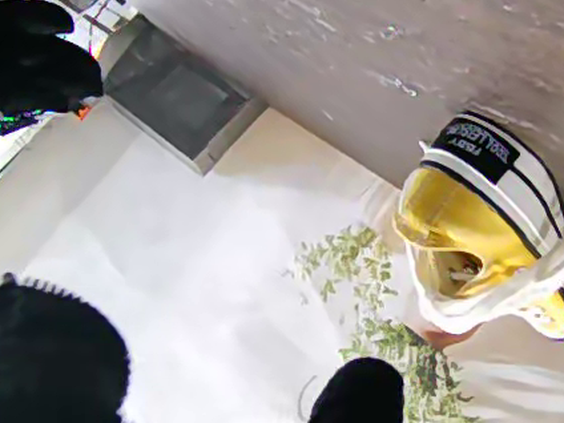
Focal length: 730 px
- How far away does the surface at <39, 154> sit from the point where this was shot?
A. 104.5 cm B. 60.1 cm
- A
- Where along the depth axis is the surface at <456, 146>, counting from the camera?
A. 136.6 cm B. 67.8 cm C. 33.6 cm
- C
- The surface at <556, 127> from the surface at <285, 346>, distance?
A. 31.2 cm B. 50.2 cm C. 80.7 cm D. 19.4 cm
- B
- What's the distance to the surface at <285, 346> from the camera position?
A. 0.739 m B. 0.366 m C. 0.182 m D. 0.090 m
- A
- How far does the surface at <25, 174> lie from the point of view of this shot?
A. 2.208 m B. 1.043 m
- B
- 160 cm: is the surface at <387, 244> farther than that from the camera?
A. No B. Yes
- A
